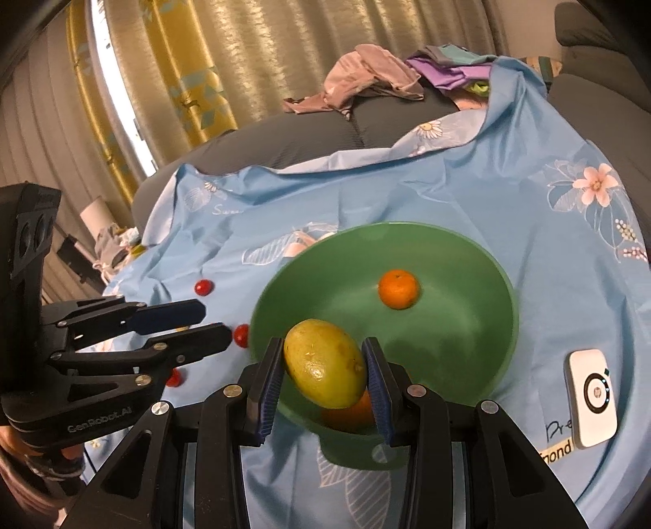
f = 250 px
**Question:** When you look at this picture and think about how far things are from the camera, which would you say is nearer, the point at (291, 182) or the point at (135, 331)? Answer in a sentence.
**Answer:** The point at (135, 331) is the nearer one.

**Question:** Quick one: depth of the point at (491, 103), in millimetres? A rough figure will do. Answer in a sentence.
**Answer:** I'd say 339mm.

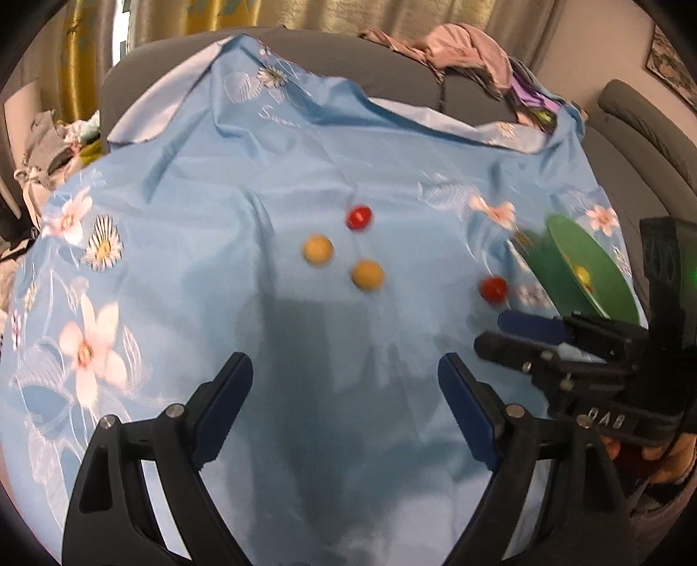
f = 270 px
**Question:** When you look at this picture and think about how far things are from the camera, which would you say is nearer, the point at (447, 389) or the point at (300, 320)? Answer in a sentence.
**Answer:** The point at (447, 389) is the nearer one.

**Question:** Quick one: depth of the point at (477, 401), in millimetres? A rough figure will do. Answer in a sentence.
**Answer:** I'd say 75mm.

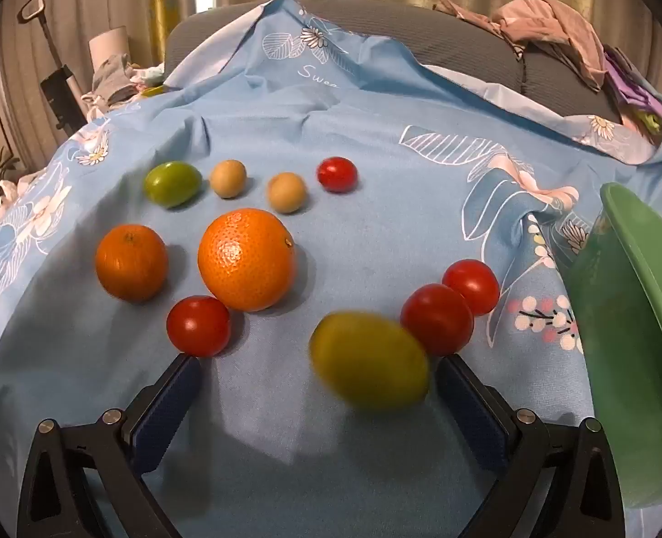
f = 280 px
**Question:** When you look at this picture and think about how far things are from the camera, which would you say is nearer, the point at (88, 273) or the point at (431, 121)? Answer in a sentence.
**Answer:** The point at (88, 273) is the nearer one.

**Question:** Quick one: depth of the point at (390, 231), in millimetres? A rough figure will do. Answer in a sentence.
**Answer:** I'd say 169mm.

